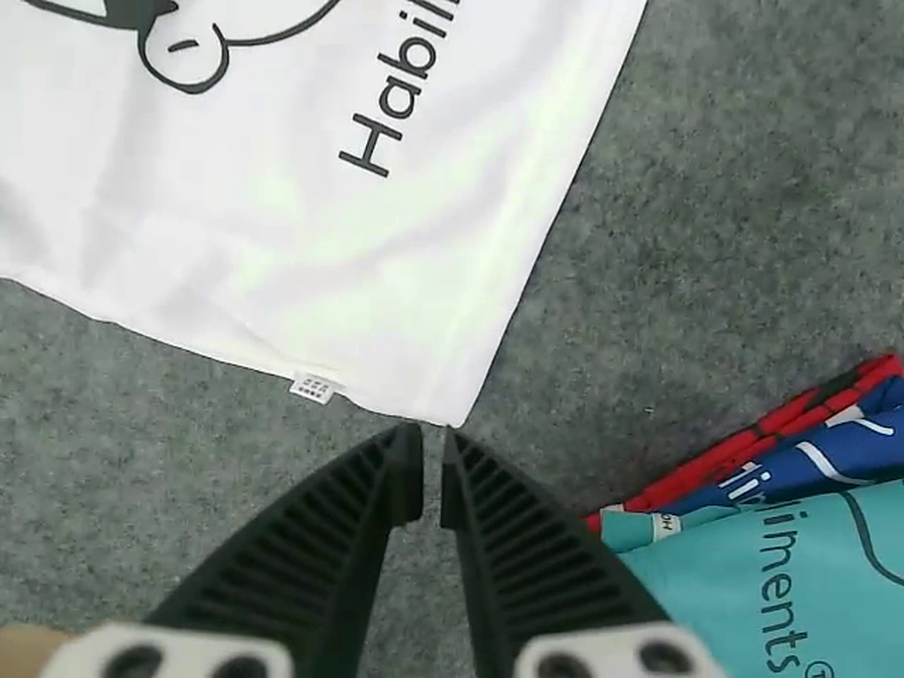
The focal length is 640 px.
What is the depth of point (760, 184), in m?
0.248
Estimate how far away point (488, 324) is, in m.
0.247
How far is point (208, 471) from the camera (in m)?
0.249
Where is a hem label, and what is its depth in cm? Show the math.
Location: (312, 384)
Edge pixels: (293, 381), (332, 395)
Apparent size = √((332 - 293)² + (395 - 381)²) = 41 px
Real size ≈ 1.6 cm
Depth = focal length · real size / apparent size = 640 · 1.6 / 41 = 25.0 cm
